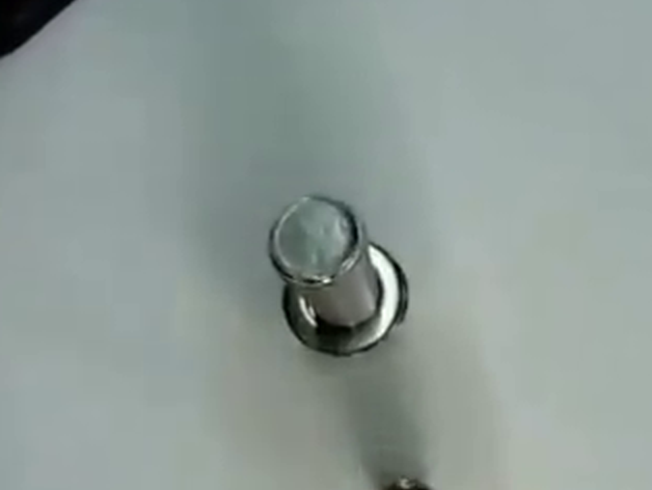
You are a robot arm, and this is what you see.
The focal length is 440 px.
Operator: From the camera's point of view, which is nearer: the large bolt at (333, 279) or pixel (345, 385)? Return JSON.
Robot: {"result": "large bolt at (333, 279)"}
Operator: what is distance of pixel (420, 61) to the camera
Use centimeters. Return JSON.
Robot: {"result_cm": 17.4}
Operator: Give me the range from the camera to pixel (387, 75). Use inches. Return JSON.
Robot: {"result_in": 6.8}
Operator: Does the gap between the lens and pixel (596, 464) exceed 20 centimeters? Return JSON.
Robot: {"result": false}
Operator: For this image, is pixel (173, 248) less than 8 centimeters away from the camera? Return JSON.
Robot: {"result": false}
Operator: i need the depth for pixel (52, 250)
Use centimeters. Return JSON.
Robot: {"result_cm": 17.3}
